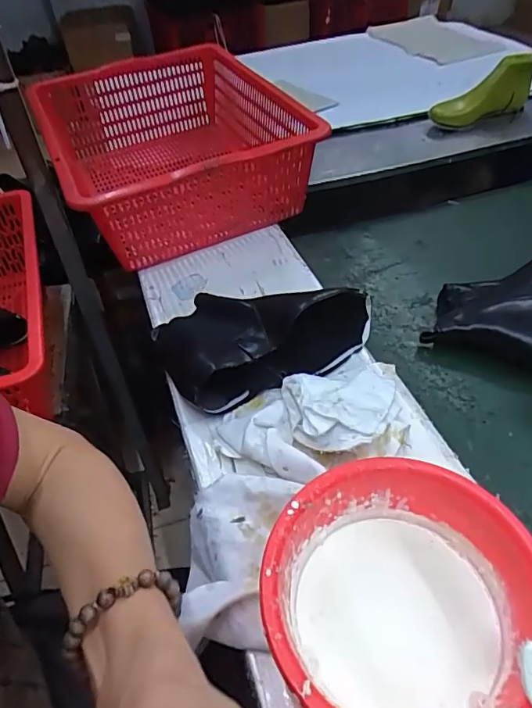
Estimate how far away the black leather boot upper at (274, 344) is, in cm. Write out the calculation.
Opposite edges: (165, 371), (367, 294)
Real size ≈ 25.0 cm
Apparent size = √((367 − 165)² + (371 − 294)²) = 216 px
Focal length ≈ 490 px
Depth = focal length × real size / apparent size = 490 × 25.0 / 216 = 56.7 cm
